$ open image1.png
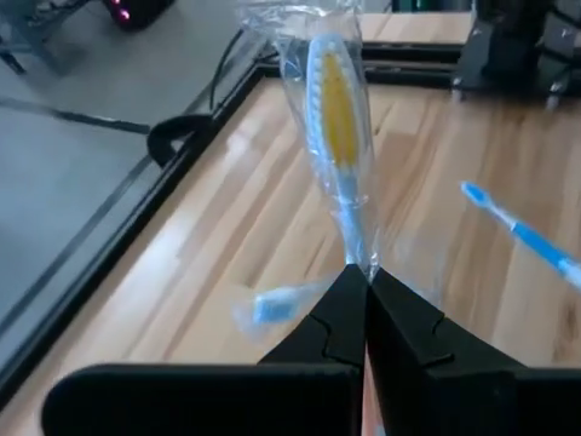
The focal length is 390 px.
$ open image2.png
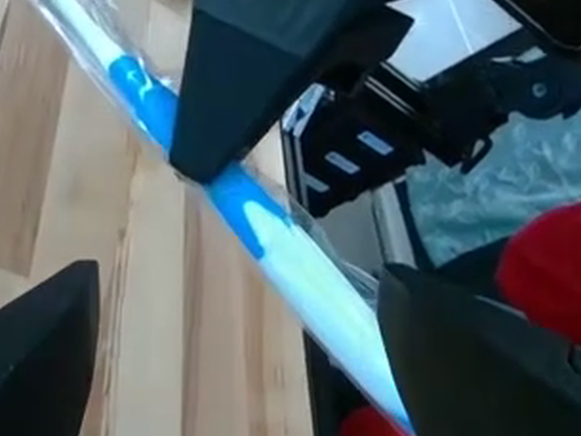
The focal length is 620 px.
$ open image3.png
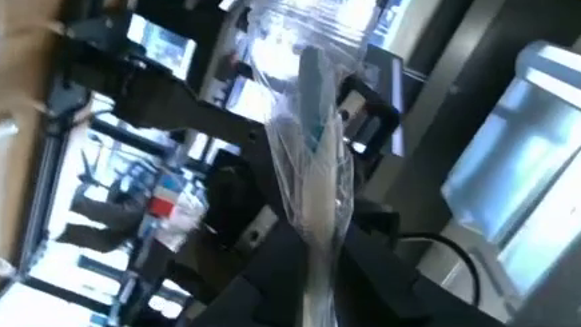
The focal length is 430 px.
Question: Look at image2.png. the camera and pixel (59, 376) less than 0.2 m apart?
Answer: yep

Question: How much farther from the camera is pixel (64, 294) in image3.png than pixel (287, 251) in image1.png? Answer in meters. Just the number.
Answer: 2.867

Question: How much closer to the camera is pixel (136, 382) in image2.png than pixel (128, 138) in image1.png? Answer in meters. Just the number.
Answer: 2.118

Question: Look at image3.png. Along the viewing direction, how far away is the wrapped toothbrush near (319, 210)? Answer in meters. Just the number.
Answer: 0.096

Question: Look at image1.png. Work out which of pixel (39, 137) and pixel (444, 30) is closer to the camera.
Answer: pixel (444, 30)

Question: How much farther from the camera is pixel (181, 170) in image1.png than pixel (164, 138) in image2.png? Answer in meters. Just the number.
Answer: 0.396

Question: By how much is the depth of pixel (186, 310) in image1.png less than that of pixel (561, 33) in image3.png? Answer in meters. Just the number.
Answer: 2.701

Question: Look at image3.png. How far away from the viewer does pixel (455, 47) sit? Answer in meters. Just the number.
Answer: 3.283

